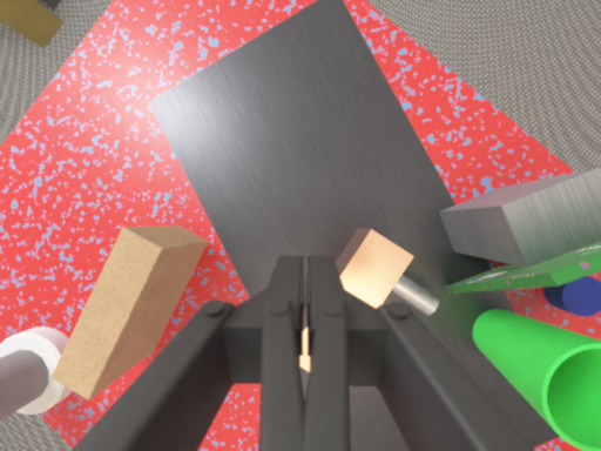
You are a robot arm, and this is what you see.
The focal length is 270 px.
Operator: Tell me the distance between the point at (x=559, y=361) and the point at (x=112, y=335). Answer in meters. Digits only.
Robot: 0.317
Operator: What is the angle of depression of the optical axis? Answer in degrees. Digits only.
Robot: 85
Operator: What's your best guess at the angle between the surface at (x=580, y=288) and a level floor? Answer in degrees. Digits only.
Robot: 0
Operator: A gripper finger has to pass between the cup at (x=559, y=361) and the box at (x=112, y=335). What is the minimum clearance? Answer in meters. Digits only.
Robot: 0.278
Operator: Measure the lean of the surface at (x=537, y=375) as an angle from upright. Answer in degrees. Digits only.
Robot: 6
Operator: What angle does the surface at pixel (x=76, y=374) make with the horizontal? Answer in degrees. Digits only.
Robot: 0
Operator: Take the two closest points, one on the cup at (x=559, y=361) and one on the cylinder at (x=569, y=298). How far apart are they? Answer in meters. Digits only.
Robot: 0.030
